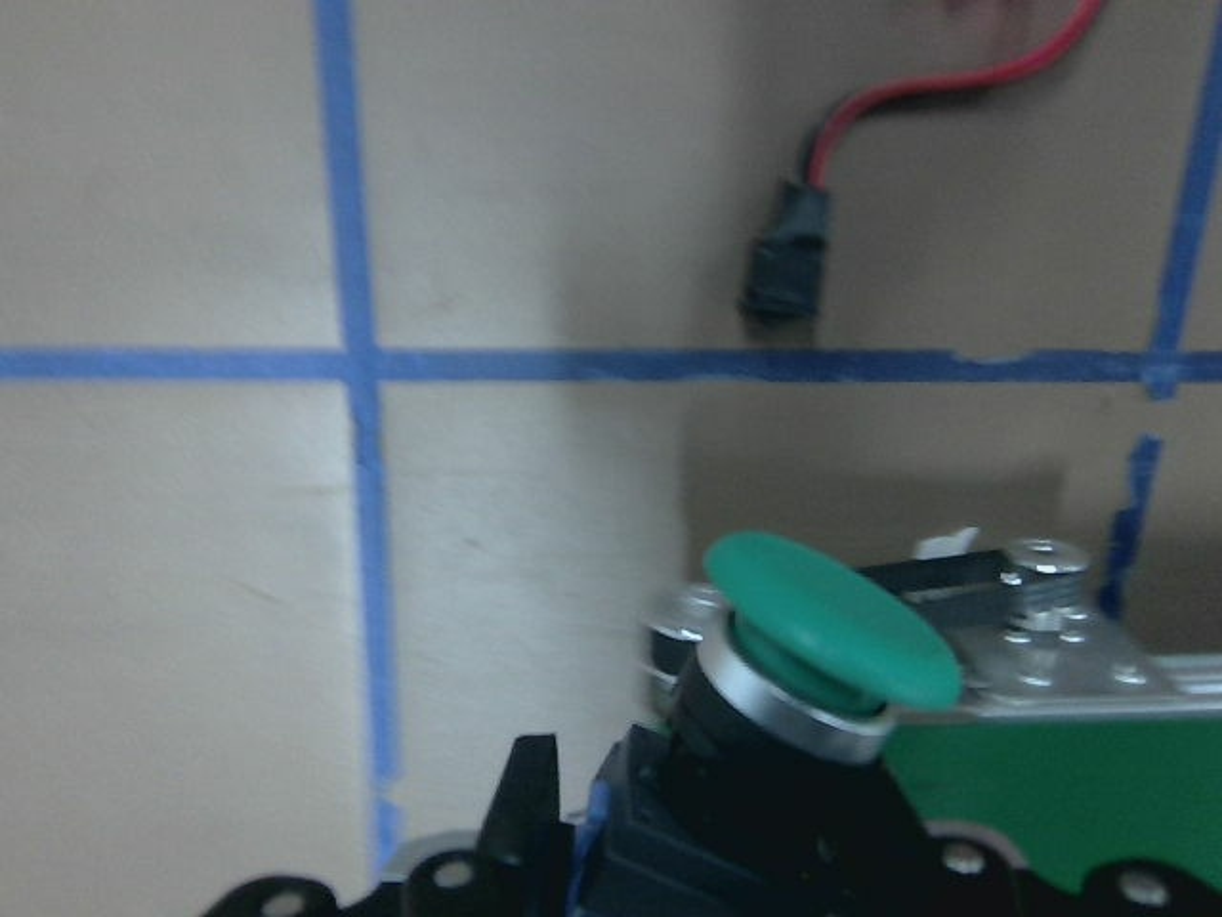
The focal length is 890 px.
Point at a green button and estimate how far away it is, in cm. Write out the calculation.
Position in the image: (829, 635)
Opposite edges: (705, 558), (944, 707)
Span in the image = √((944 − 705)² + (707 − 558)²) = 282 px
Actual span ≈ 4.6 cm
Distance from the camera = focal length × actual span ÷ span in the image = 890 × 4.6 ÷ 282 = 14.5 cm
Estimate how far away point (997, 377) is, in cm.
26.7
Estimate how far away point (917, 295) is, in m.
0.259
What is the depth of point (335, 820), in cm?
31.5
